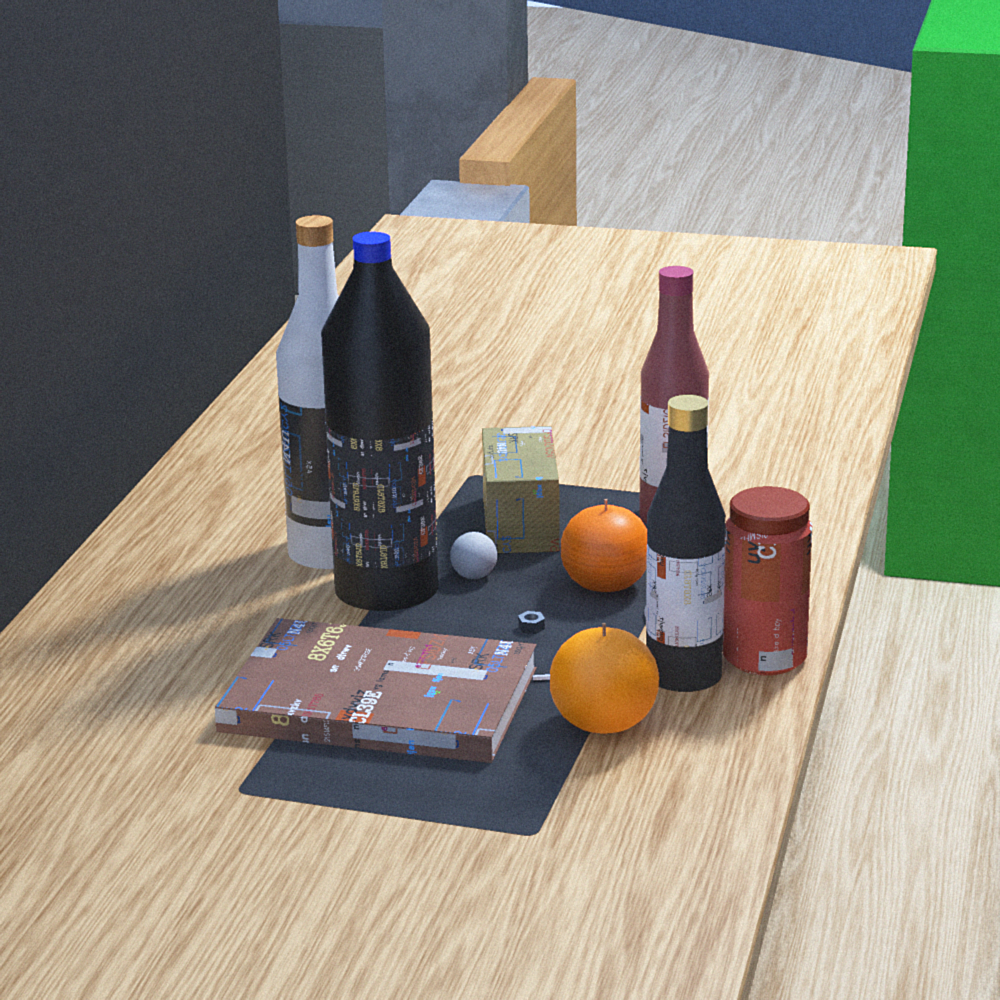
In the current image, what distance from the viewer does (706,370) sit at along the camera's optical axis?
2100 millimetres

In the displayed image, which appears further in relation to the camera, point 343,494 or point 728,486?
point 728,486

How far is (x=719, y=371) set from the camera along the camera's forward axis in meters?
2.479

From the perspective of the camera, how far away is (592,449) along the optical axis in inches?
90.75

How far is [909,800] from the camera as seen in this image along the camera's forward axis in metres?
2.847

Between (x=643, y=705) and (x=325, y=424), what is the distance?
1.330 ft

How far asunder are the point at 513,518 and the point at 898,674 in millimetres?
1167

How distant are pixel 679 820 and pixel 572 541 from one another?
357 millimetres

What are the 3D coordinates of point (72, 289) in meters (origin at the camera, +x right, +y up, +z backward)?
(-0.421, 0.207, -2.382)

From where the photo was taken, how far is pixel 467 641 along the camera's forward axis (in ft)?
6.277

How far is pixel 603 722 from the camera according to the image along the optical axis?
179.1 cm

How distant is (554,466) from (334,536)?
0.214 meters

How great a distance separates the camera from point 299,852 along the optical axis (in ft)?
5.524

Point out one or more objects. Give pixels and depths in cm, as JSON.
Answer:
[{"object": "jar", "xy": [767, 580], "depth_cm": 185.8}, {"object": "bottle", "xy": [686, 557], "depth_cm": 182.9}]

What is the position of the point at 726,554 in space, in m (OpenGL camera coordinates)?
(0.176, -0.042, -1.879)

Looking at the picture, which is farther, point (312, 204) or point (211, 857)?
point (312, 204)

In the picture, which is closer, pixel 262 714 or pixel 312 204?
pixel 262 714

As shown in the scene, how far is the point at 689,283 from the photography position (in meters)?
2.065
